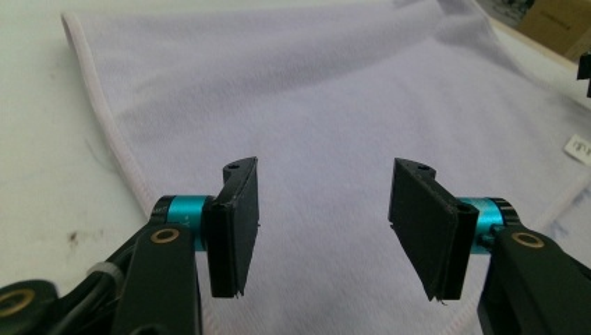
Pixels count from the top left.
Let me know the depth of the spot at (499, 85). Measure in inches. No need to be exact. Roughly 12 in.
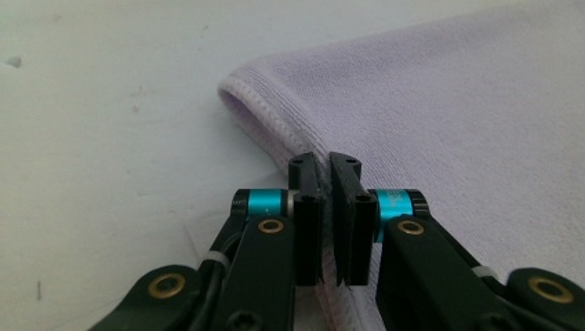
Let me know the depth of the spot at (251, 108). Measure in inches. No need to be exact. Roughly 4 in.
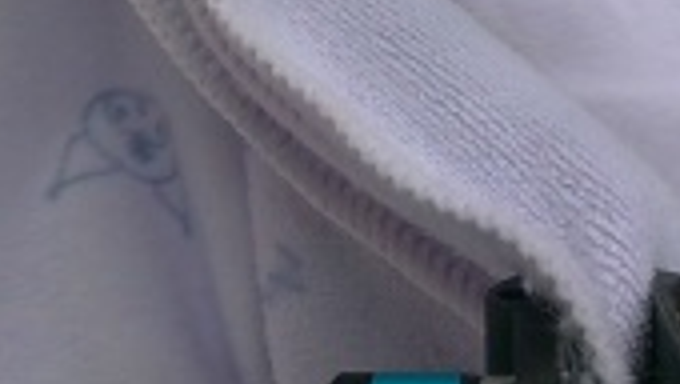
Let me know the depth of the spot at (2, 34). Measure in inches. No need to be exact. Roughly 6 in.
